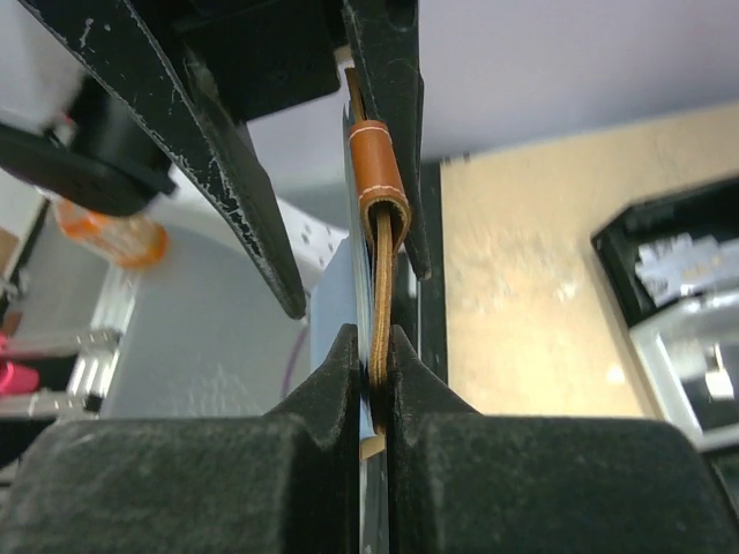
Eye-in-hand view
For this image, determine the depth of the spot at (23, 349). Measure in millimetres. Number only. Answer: 788
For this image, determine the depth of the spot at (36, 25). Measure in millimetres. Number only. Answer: 231
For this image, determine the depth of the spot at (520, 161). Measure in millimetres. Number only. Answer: 643
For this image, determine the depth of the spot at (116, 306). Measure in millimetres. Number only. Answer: 790
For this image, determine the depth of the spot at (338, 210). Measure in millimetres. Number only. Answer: 711
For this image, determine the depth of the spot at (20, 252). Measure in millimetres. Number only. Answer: 2383
